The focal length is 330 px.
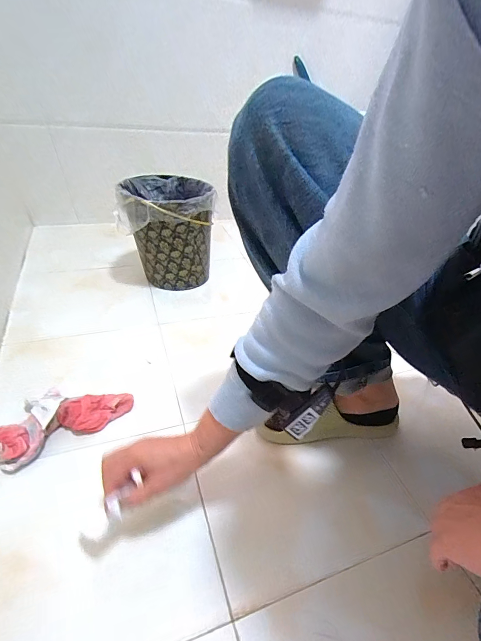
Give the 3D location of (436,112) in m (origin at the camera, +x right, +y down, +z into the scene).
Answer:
(0.087, -0.087, 0.152)

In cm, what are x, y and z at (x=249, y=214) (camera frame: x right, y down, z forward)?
(1.4, -10.3, 37.5)

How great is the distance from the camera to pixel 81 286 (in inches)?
37.32

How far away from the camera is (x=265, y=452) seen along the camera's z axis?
1.679ft

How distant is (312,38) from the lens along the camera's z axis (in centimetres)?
122.7

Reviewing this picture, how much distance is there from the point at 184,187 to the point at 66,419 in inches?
26.07

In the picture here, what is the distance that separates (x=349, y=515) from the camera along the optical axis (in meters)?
0.426

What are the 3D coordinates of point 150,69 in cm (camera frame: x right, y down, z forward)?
(-24.9, -72.9, 120.7)

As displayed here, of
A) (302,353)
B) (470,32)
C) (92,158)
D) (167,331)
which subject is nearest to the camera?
(470,32)

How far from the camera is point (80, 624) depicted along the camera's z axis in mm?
331

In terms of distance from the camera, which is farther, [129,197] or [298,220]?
[129,197]

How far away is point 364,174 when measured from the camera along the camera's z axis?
0.664 ft

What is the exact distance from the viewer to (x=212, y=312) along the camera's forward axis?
86.6 centimetres

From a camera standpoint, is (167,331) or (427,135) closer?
(427,135)

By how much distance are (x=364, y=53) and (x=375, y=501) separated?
60.50 inches

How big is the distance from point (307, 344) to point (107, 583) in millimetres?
371

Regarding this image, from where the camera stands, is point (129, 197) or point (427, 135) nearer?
point (427, 135)

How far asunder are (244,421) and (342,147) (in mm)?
278

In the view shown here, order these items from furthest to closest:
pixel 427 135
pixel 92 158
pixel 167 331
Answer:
pixel 92 158 > pixel 167 331 > pixel 427 135

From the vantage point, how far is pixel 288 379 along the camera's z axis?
31.2 cm

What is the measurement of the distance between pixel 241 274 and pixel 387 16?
1.090 meters

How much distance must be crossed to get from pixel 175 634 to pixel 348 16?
1659 mm

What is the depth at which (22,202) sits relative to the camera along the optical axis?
3.917 ft
